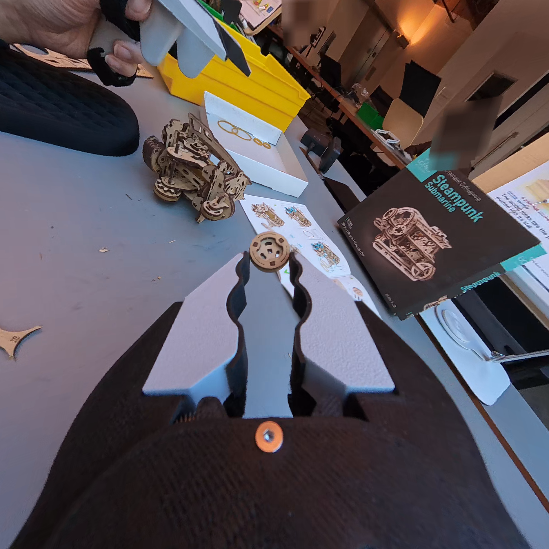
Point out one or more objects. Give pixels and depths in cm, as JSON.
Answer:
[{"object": "round wooden disc", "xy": [269, 255], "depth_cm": 15.2}, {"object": "table", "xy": [70, 252], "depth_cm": 17.4}]

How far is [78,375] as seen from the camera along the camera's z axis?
0.137 m

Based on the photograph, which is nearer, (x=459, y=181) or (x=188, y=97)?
(x=459, y=181)

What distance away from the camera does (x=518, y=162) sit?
32.8cm

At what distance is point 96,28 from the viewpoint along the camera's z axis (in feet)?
0.727

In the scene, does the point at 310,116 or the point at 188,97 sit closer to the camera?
the point at 188,97

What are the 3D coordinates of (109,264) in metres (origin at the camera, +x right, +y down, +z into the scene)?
(-0.131, -0.008, 0.184)

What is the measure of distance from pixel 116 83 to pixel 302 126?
63.0 cm

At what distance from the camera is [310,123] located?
418.1 centimetres

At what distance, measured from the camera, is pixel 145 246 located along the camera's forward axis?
209mm

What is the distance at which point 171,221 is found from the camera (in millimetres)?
242

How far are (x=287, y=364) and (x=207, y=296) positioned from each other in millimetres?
142

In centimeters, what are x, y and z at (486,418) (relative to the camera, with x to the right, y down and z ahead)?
(28.7, 19.6, 31.9)

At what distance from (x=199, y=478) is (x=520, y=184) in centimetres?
47.3

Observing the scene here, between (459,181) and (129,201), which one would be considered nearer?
(129,201)

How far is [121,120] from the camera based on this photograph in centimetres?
26.9

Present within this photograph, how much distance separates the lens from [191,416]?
65 millimetres

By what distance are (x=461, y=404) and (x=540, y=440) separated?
0.184 m
